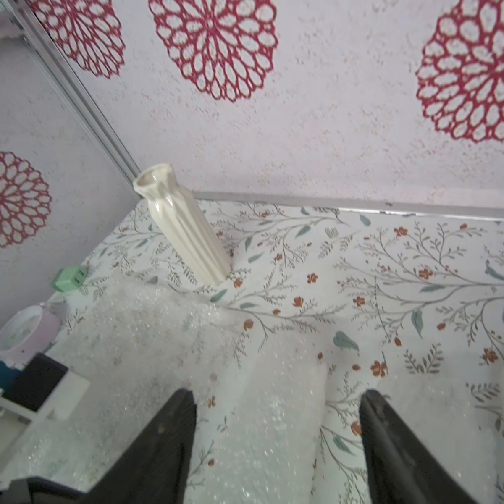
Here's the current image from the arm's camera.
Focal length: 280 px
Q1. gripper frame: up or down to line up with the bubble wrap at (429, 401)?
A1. down

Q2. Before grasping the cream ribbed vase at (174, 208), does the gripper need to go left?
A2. yes

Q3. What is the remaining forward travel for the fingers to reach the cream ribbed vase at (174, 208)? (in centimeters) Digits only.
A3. 27.3

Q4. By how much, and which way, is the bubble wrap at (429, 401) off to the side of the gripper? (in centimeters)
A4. right 11.6

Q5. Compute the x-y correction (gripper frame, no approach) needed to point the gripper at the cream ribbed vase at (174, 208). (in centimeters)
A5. left 13.0, down 3.0

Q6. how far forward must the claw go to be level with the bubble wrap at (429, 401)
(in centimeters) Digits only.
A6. 8.2

